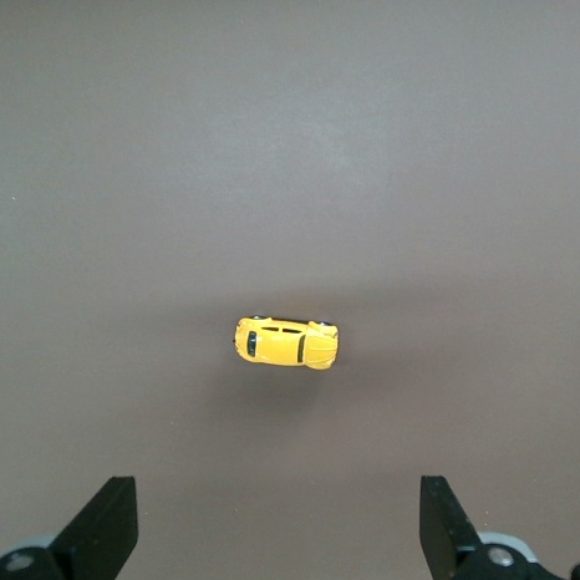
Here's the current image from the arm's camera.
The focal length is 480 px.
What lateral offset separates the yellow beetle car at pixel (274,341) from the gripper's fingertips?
0.025 metres to the left.
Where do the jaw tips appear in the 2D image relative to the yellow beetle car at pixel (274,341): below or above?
Below.
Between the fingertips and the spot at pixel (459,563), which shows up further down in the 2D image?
The spot at pixel (459,563).
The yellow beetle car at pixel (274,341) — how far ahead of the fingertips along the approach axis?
0.314 metres.
